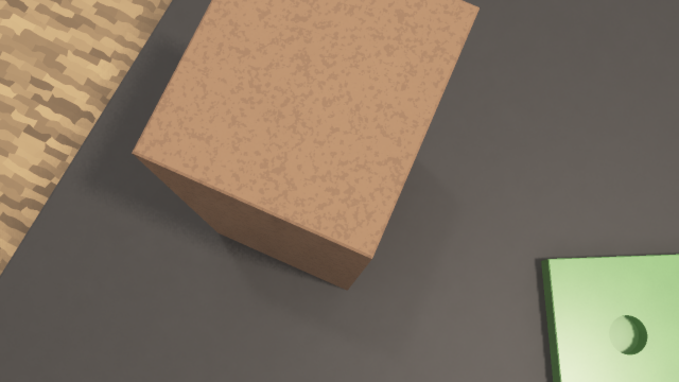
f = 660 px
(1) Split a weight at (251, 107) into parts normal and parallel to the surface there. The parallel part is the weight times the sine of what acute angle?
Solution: 0 deg
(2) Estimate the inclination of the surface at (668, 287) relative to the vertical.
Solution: 90 deg
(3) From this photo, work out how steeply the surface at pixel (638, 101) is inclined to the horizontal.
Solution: 0 deg
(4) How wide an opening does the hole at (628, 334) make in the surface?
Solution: 2.1 cm
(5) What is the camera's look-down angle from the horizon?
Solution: 78 deg
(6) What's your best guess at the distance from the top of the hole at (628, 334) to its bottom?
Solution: 1.0 cm
